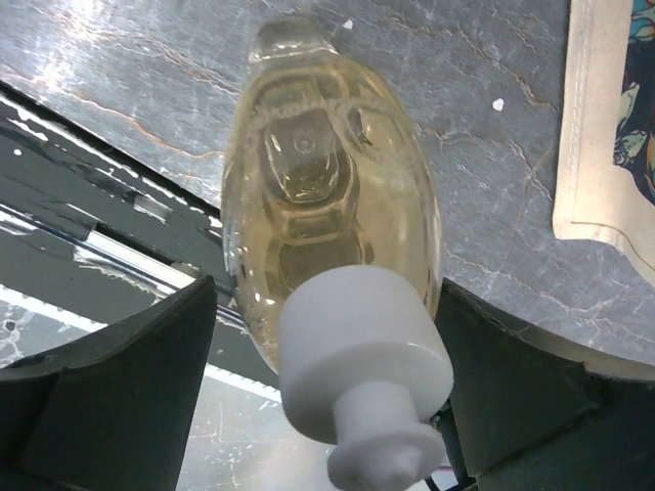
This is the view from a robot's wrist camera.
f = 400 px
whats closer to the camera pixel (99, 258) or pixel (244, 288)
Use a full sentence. Of pixel (99, 258) and pixel (244, 288), the shallower in depth is pixel (244, 288).
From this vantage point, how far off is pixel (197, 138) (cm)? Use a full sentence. In camera coordinates, pixel (197, 138) has a depth of 21.6cm.
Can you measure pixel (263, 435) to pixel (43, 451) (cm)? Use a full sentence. Between pixel (263, 435) and pixel (43, 451), the distance is 34.3cm.
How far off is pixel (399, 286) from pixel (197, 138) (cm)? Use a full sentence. The actual distance between pixel (197, 138) and pixel (399, 286) is close to 16.5cm.
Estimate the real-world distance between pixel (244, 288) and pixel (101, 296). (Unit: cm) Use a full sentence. The Euclidean distance from pixel (244, 288) to pixel (101, 296) measures 18.7cm.
